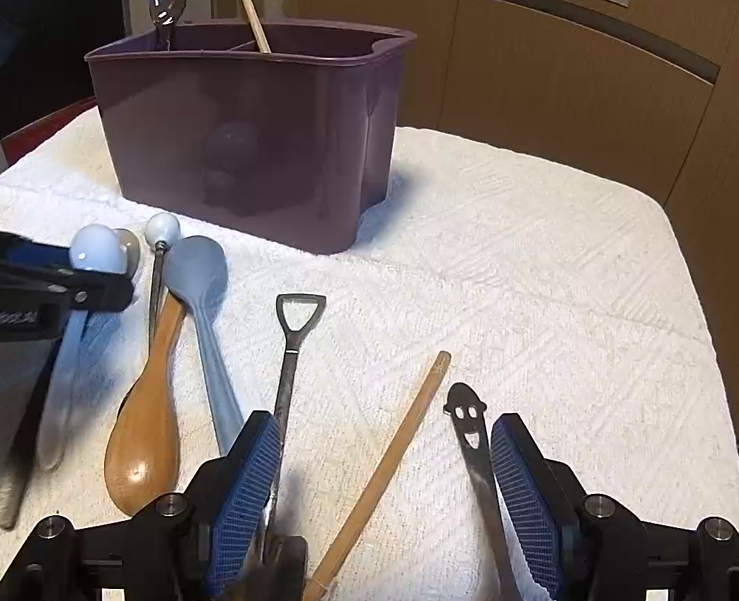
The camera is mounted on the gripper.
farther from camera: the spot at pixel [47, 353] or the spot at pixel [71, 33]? the spot at pixel [71, 33]
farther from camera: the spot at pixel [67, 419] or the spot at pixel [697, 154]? the spot at pixel [697, 154]
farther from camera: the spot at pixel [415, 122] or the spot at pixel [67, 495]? the spot at pixel [415, 122]
